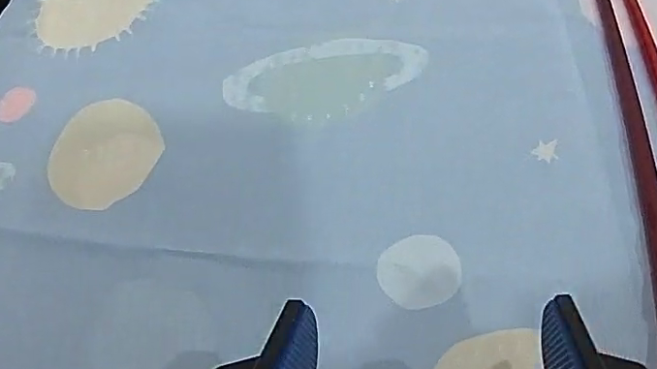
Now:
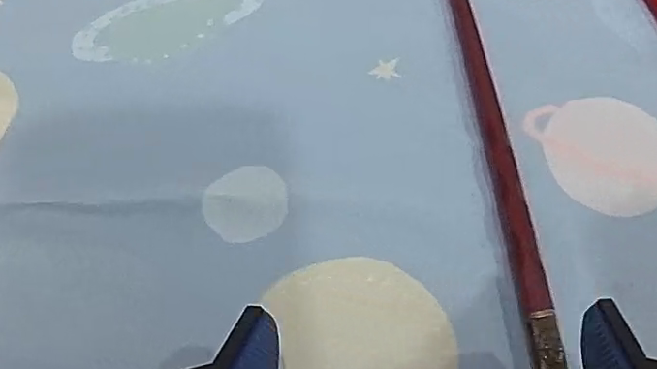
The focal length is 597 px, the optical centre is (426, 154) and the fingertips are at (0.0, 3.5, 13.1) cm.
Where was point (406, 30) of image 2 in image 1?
[561, 112]
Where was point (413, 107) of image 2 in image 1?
[572, 190]
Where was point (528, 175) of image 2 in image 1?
out of view
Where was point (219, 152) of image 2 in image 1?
[388, 220]
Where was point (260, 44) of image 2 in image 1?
[422, 113]
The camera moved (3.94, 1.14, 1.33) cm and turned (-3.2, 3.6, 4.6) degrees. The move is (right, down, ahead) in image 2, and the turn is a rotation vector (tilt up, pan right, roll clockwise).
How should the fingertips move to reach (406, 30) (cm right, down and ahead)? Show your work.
In image 1: (561, 112)
Lens distortion: small
Corrected for the turn = (561, 112) rotated by (3.2, -3.6, -4.6) degrees = (518, 70)
Parallax in x = 518 - 406 = 112 px
Pixels from centre = 518 - 426 = 92 px
Depth = (focal length * move right - pixels from centre * move ahead) / parallax = (597 * 3.94 - 92 * 1.33) / 112 = (2352.18 - 122.36) / 112 = 2229.82 / 112 = 19.9 cm
Right of the camera = (x - centre x) * depth / focal length = (406 - 426) * 19.9 / 597 = -0.7 cm
Down from the camera = (y - centre y) * depth / focal length = (30 - 154) * 19.9 / 597 = -4.1 cm
From the fingertips = (right, down, depth) - fingertips = (-0.7, -4.1, 19.9) - (0.0, 3.5, 13.1) = (-0.7, -7.6, 6.8) cm
Between the fingers? no
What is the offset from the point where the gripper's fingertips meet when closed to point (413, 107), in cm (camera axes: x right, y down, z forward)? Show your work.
In image 1: (572, 190)
Lens distortion: small
Corrected for the turn = (572, 190) rotated by (3.2, -3.6, -4.6) degrees = (534, 146)
Parallax in x = 534 - 413 = 121 px
Pixels from centre = 534 - 426 = 108 px
Depth = (focal length * move right - pixels from centre * move ahead) / parallax = (597 * 3.94 - 108 * 1.33) / 121 = (2352.18 - 143.64) / 121 = 2208.54 / 121 = 18.3 cm
Right of the camera = (x - centre x) * depth / focal length = (413 - 426) * 18.3 / 597 = -0.4 cm
Down from the camera = (y - centre y) * depth / focal length = (107 - 154) * 18.3 / 597 = -1.4 cm
From the fingertips = (right, down, depth) - fingertips = (-0.4, -1.4, 18.3) - (0.0, 3.5, 13.1) = (-0.4, -4.9, 5.2) cm
Between the fingers? no
